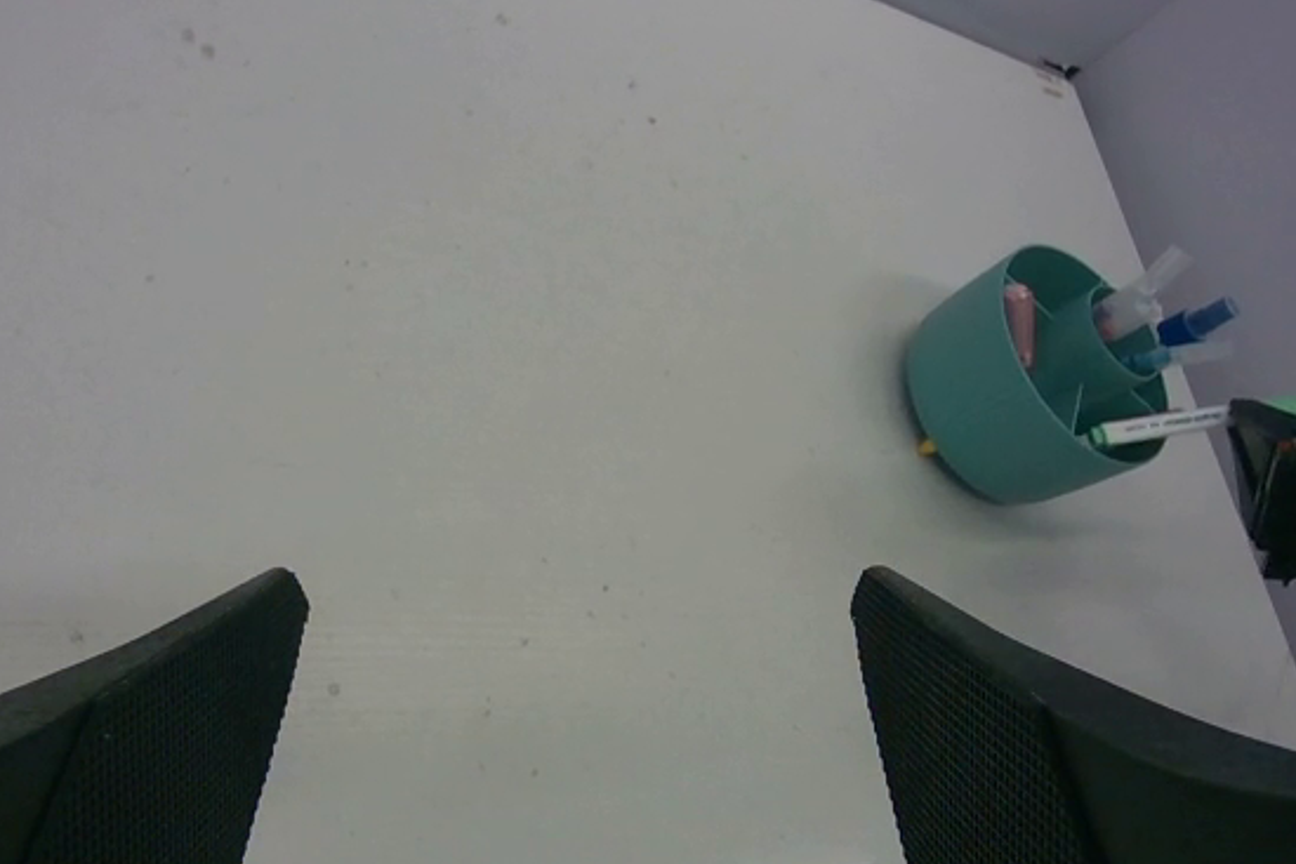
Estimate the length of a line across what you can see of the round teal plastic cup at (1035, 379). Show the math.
True span: about 13.9 cm
Endpoints: (969, 285), (1106, 480)
Apparent span = sqrt((1106 - 969)^2 + (480 - 285)^2) = 238 px
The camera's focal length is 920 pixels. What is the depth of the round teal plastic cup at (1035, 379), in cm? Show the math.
Distance from the camera = focal length * true span / apparent span = 920 * 13.9 / 238 = 53.7 cm
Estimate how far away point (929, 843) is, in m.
0.118
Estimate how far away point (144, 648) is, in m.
0.108
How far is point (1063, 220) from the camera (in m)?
0.790
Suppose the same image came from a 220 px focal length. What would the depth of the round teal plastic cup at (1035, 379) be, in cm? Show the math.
Distance from the camera = focal length * true span / apparent span = 220 * 13.9 / 238 = 12.8 cm
